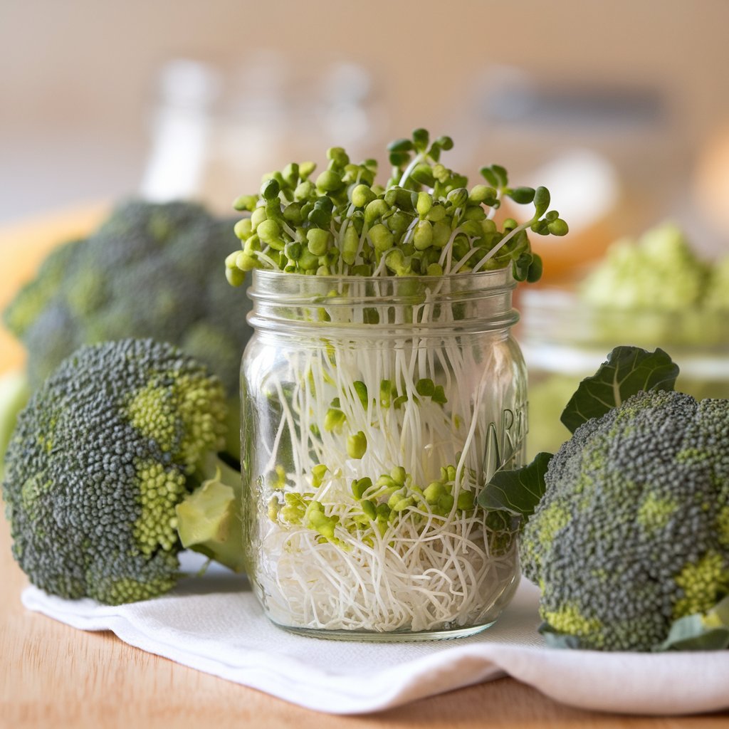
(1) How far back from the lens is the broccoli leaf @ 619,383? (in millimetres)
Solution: Approximately 485 millimetres
